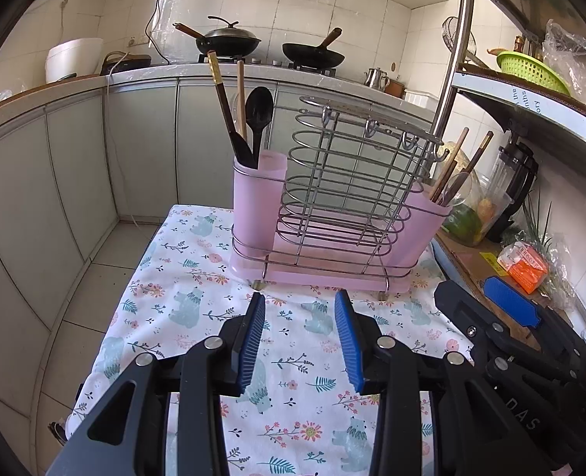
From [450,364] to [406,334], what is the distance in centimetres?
26.5

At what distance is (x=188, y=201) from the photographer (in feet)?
3.368

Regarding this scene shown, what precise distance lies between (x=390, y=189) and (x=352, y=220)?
0.800m

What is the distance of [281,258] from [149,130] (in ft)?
2.913

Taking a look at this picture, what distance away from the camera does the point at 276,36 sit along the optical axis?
1019mm

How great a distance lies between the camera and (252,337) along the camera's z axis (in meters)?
0.090

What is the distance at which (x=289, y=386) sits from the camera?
21.4cm

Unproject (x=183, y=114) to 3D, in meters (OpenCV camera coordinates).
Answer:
(-0.437, -0.487, 0.781)

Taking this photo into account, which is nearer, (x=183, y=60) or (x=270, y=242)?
(x=270, y=242)

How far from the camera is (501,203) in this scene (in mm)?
397

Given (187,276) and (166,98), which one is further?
(166,98)

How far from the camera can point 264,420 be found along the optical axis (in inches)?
7.00

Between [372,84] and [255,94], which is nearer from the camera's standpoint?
[255,94]

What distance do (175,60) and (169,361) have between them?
161.0 centimetres

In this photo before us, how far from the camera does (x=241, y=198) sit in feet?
0.819

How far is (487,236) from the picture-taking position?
1.698ft

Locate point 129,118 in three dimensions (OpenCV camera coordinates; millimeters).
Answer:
(-690, -498, 733)
